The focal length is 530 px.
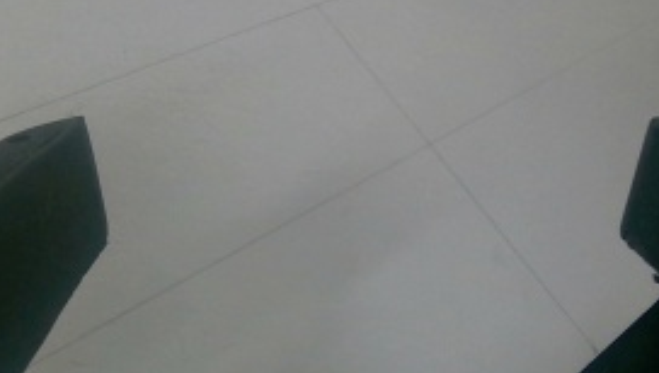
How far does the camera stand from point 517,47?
273 mm

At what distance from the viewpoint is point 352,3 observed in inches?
10.55

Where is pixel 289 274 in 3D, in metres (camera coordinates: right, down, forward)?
(-0.015, 0.033, 0.198)

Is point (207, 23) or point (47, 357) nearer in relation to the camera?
point (47, 357)

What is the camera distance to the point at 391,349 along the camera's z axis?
0.629 ft

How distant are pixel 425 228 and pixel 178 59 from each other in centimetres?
13.1

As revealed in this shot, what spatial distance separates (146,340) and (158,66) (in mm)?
118

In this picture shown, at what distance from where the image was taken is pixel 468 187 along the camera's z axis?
23.0cm

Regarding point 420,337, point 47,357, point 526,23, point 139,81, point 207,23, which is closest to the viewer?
point 47,357

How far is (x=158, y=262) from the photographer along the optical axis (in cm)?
19.1

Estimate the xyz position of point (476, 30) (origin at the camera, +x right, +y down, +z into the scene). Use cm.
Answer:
(7.7, -8.2, 27.4)

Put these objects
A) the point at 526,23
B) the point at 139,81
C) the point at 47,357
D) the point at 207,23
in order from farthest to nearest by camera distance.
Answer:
1. the point at 526,23
2. the point at 207,23
3. the point at 139,81
4. the point at 47,357

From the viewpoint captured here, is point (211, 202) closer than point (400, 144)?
Yes

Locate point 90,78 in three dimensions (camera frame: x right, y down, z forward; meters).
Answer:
(-0.101, -0.046, 0.221)

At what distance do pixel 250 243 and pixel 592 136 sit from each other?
0.569 ft

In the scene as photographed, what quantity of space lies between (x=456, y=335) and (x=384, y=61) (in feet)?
0.43

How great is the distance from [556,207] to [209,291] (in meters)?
0.15

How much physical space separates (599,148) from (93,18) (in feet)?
0.80

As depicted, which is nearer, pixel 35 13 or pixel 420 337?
pixel 420 337

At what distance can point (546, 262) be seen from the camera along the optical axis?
0.22m

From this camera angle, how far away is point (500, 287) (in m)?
0.21

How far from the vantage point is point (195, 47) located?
0.24 meters

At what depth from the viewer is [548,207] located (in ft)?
0.76
